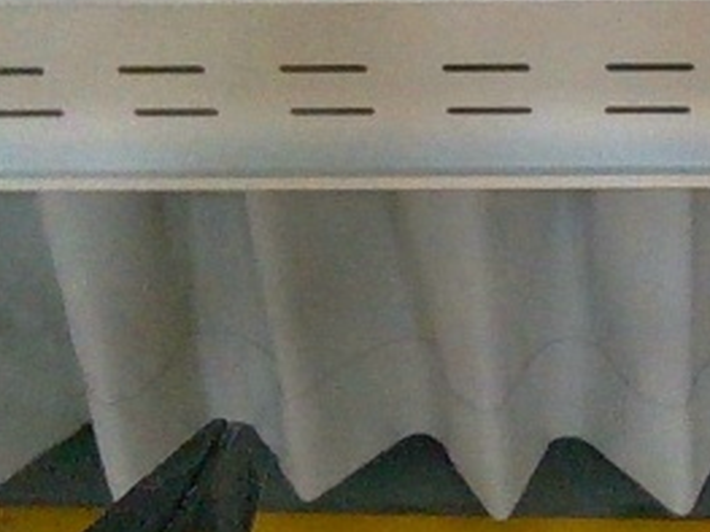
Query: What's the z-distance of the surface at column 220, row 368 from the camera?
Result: It's 0.833 metres away.
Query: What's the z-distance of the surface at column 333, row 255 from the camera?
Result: It's 0.762 metres away.
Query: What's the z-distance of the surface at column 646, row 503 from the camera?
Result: It's 0.780 metres away.
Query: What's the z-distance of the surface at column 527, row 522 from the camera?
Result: It's 0.796 metres away.
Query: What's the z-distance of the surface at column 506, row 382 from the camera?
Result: It's 0.767 metres away.
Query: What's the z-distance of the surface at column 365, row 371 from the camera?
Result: It's 0.827 metres away.
